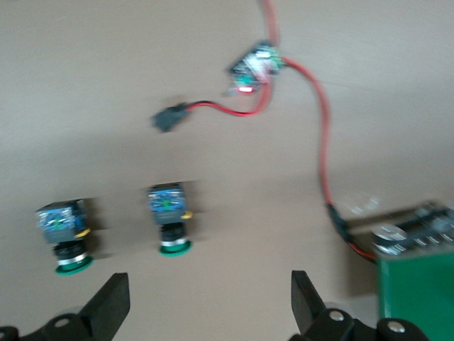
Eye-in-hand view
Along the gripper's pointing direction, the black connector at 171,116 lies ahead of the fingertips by 0.13 metres.
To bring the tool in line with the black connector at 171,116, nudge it left.
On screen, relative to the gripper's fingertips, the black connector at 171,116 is higher.
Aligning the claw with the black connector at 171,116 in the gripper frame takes 0.05 metres left and 0.11 metres up.
